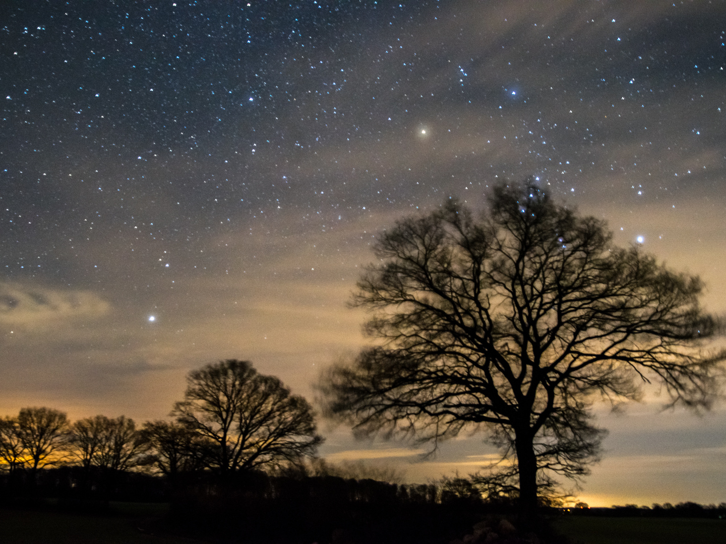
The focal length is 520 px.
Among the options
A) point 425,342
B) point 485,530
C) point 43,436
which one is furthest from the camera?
point 43,436

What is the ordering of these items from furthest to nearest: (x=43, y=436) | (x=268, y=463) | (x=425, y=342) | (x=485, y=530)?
1. (x=43, y=436)
2. (x=268, y=463)
3. (x=425, y=342)
4. (x=485, y=530)

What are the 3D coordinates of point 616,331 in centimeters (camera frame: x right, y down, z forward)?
(736, 173, 1517)

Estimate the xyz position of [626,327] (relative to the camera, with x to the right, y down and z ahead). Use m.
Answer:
(7.57, 1.60, 15.03)

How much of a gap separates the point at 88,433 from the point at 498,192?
58489mm

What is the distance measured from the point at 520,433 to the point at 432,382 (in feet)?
9.45

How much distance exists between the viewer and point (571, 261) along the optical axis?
1594 centimetres

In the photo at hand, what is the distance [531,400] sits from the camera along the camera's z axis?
15.5 metres

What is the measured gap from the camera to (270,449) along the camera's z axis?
38.5 meters

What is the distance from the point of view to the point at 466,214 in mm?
17075

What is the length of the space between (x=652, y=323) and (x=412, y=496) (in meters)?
8.74

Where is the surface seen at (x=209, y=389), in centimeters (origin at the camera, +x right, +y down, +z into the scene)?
(-1161, 894, 3961)

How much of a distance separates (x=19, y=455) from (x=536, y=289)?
60942mm

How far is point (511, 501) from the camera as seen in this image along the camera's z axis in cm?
1440

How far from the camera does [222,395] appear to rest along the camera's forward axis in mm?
39710

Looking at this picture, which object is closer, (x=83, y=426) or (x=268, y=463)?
(x=268, y=463)

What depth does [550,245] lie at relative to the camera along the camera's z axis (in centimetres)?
1612

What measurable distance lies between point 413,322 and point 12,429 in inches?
2285

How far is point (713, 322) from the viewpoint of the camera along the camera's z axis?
47.6 feet

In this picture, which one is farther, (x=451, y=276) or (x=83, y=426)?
(x=83, y=426)

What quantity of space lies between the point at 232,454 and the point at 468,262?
28.7 meters

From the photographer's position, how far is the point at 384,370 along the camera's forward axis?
1552 cm

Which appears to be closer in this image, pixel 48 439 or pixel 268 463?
pixel 268 463
